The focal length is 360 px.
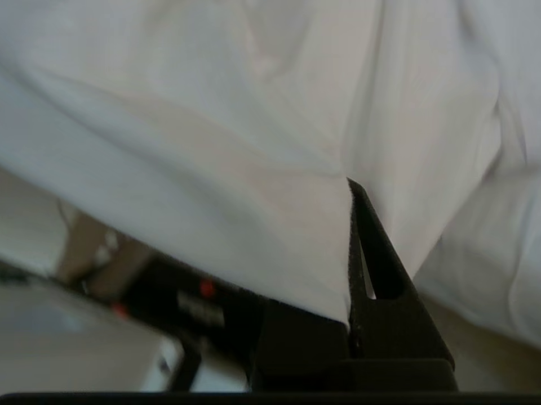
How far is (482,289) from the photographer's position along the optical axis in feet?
1.177

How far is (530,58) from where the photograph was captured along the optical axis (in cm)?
27.6

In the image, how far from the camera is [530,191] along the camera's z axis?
29.5 cm

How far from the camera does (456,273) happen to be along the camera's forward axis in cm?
36.3

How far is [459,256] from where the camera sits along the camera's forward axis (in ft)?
1.126

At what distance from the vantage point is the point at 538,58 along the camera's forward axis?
0.277m

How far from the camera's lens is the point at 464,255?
338 millimetres

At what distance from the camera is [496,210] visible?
0.308 meters

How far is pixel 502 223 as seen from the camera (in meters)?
0.305
